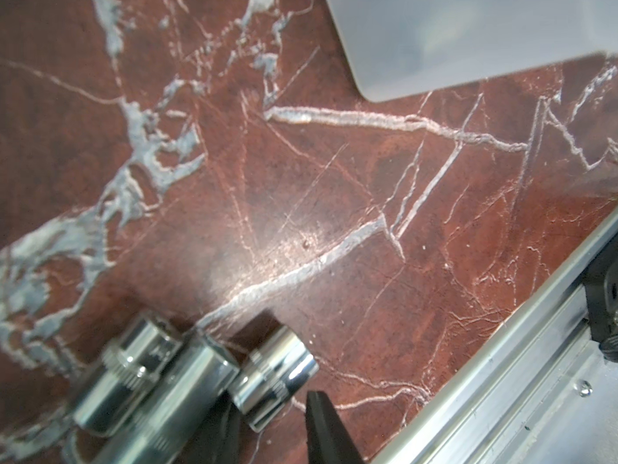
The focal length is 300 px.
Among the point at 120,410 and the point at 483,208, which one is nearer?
the point at 120,410

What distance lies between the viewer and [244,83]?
8.8 centimetres

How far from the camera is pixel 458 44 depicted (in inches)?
2.89

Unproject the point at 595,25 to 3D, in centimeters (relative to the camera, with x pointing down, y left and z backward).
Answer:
(-3.1, -4.6, -5.5)

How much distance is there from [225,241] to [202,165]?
0.022 meters

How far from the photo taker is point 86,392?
62mm

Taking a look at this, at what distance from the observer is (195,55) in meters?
0.080

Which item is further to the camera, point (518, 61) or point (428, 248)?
point (428, 248)

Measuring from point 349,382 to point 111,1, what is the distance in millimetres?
139

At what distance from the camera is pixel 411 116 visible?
12.5 cm

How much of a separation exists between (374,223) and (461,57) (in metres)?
0.058

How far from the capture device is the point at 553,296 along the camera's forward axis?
0.650 ft

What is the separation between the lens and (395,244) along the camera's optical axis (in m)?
0.127

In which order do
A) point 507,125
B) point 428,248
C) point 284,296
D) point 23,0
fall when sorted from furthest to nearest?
point 507,125 → point 428,248 → point 284,296 → point 23,0

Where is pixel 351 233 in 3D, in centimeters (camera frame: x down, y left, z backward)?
(0.1, -1.5, -11.5)

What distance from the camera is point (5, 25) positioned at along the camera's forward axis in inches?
2.29

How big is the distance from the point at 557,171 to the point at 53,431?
25.1 centimetres

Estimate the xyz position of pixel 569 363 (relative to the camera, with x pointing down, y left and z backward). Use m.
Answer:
(0.080, -0.165, -0.212)

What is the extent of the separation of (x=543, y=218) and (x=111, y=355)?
0.217 metres

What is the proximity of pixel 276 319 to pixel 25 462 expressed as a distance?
0.076 metres

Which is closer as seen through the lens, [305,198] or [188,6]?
[188,6]

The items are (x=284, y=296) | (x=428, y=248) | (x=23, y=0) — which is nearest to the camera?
(x=23, y=0)

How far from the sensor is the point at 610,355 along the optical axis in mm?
224
